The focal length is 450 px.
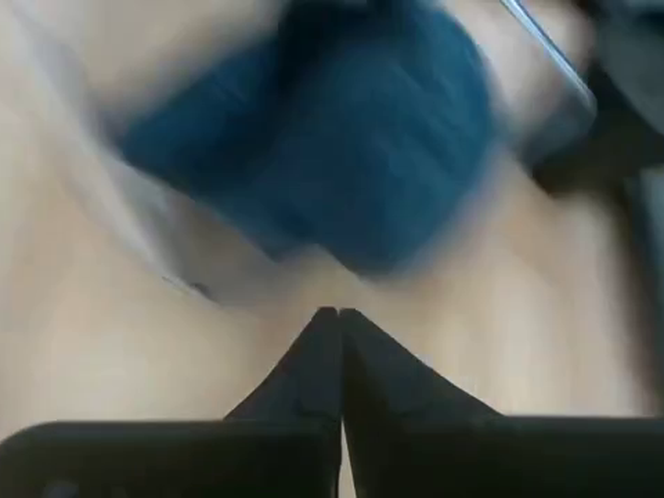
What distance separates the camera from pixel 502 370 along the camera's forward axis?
0.975 feet

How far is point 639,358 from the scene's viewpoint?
12.98 inches

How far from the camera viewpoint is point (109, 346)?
0.751 feet

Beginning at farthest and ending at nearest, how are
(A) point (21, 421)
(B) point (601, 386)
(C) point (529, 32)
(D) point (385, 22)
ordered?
1. (C) point (529, 32)
2. (B) point (601, 386)
3. (A) point (21, 421)
4. (D) point (385, 22)

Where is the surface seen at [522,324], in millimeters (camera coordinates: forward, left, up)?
(313, -128, -51)

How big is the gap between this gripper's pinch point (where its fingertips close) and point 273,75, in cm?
8.7

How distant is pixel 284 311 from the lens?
265 millimetres

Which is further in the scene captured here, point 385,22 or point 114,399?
point 114,399

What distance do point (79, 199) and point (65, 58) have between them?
0.098 meters

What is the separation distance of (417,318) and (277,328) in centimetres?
9.1

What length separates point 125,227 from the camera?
250mm

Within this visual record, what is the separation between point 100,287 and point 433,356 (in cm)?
20.1

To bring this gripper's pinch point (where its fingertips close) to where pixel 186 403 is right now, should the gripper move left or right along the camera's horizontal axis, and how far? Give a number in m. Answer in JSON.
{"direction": "left", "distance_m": 0.080}

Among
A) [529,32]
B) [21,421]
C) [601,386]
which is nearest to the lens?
[21,421]

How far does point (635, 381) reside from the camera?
32.3cm

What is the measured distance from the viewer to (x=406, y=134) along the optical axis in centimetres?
14.7

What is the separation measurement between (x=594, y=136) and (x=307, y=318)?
0.681 ft

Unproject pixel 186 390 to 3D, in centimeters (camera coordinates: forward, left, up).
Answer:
(23.4, 7.8, -7.6)

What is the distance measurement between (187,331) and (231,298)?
0.101ft

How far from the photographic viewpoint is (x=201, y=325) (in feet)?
0.811

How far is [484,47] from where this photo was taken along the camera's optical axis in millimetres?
389

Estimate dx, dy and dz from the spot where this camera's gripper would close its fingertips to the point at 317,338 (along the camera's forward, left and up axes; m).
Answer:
(-0.024, 0.006, 0.002)

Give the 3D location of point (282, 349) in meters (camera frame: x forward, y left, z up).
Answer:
(0.258, 0.029, -0.058)

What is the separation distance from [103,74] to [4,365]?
0.600 feet

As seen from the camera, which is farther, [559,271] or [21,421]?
[559,271]

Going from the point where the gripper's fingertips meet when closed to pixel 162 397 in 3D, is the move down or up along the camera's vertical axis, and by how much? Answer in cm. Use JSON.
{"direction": "down", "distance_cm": 5.9}
